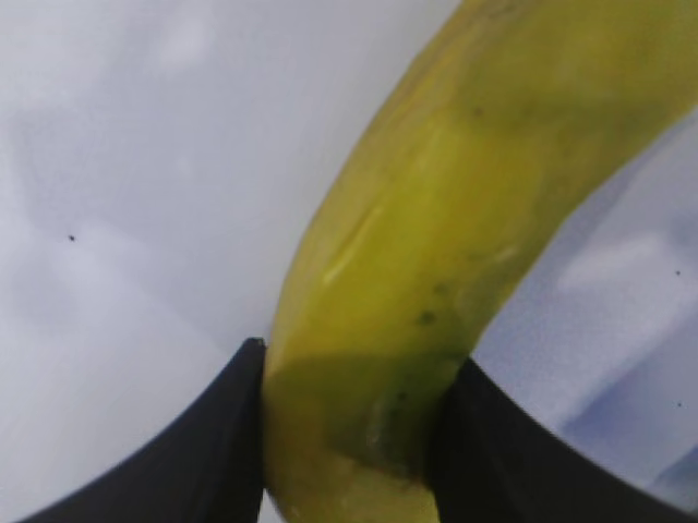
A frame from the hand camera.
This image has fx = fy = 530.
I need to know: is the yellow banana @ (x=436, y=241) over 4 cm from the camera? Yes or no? Yes.
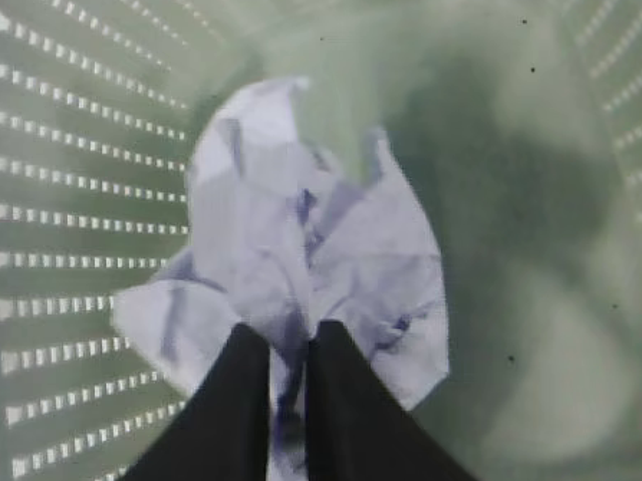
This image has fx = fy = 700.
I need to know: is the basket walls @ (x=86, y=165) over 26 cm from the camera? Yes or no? No.
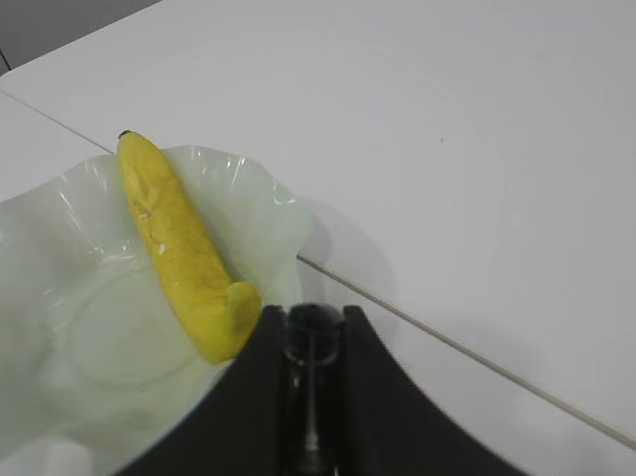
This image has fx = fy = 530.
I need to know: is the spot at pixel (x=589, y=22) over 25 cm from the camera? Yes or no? Yes.
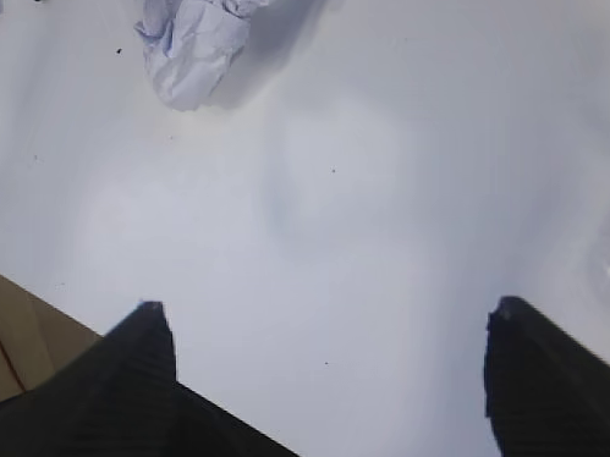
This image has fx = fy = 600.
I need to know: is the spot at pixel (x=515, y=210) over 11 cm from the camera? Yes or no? Yes.
